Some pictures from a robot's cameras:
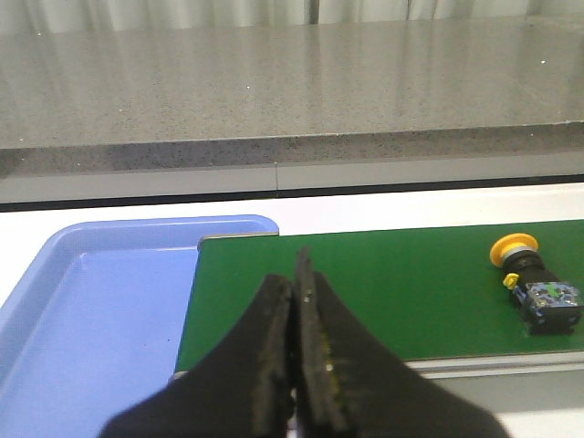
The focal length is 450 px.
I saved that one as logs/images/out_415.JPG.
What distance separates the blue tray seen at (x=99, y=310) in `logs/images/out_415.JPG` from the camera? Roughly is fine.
18 inches
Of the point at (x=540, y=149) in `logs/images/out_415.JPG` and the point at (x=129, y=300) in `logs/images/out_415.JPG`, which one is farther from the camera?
the point at (x=540, y=149) in `logs/images/out_415.JPG`
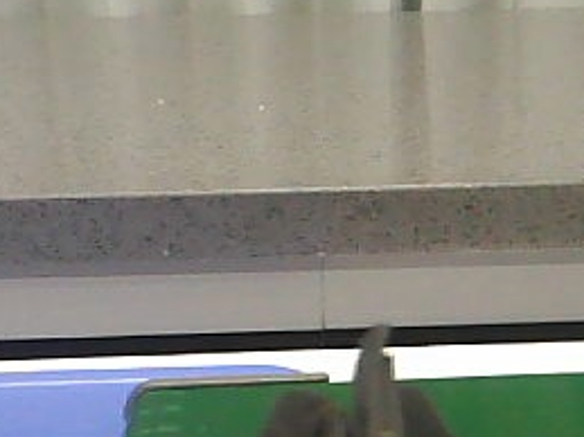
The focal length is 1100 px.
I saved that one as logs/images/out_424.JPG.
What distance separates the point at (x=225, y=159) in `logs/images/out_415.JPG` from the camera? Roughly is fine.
23 inches
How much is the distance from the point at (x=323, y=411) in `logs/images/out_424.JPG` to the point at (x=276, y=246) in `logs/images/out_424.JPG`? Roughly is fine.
20 inches
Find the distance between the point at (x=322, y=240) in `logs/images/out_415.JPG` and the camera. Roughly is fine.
17 inches
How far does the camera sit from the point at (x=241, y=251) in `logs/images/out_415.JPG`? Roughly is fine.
17 inches
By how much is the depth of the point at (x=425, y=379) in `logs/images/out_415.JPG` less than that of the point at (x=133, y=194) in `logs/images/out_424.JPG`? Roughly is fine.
21 inches
